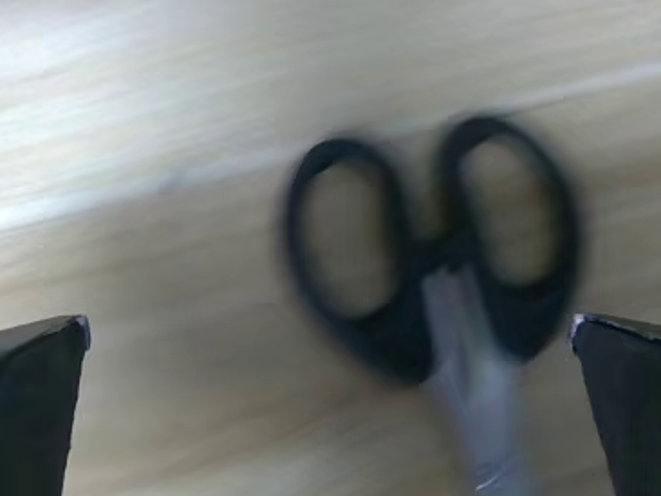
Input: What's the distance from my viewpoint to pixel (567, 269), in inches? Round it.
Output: 6 inches.
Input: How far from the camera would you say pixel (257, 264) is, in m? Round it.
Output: 0.15 meters.
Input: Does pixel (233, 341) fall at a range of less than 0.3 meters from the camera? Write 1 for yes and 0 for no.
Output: 1
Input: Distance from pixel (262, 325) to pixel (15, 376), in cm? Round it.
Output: 8 centimeters.
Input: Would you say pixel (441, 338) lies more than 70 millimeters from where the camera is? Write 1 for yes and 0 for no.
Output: 1
